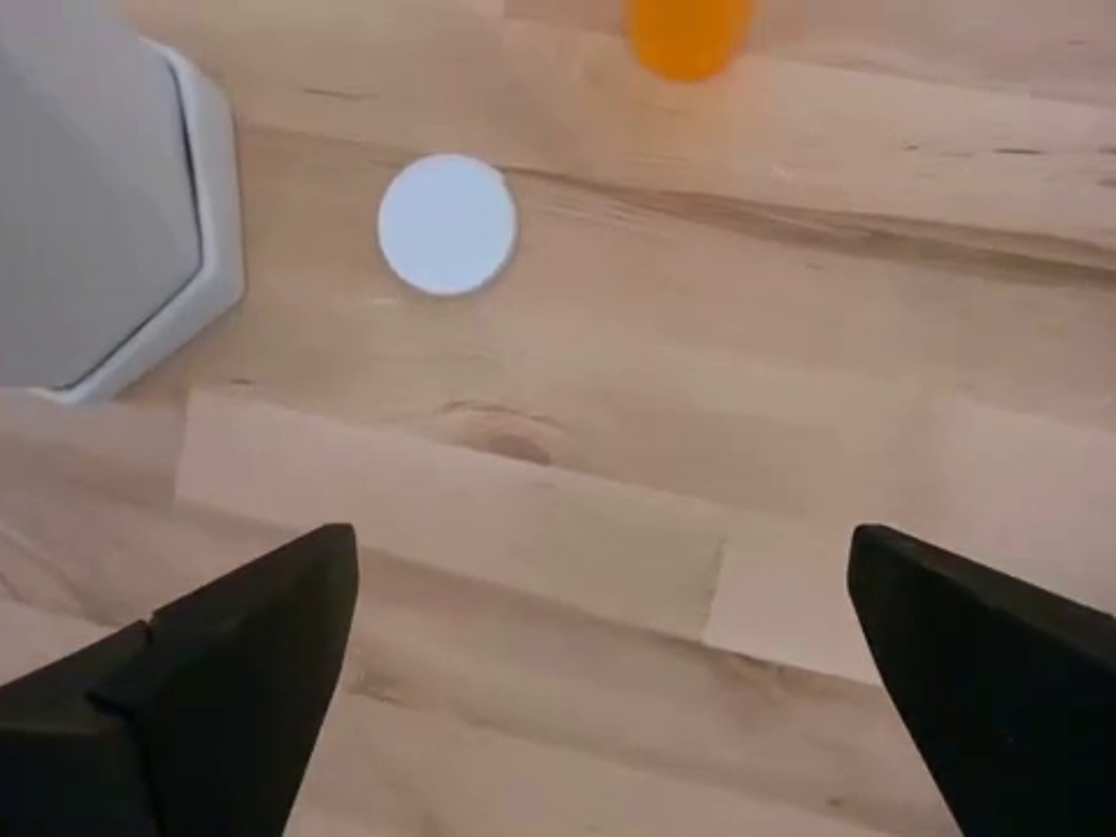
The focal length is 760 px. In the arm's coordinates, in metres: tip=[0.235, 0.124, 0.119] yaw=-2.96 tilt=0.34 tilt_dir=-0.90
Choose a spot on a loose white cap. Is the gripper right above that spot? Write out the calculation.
Loose white cap: pixel (447, 226)
Where the gripper would land: (645, 454)
Offset right in the image ≈ -0.064 m
Offset up in the image ≈ 0.074 m
Image right, in the arm's axes = (cos(yaw), sin(yaw)) = (cos(-2.96), sin(-2.96)) = (-0.984, -0.181)
Image up, in the arm's axes = (-sin(yaw), cos(yaw)) = (0.181, -0.984)
Move = offset right × image right + offset up × image up = -0.064 × (-0.984, -0.181) + 0.074 × (0.181, -0.984) = (0.076, -0.061) m
New position = tip + move = (0.235, 0.124) + (0.076, -0.061) = (0.311, 0.063) m
Distance to move = √(0.076² + (-0.061)²) = 0.097 m
Lined up (within 0.02 m)? 0.097 ≥ 0.02, so no
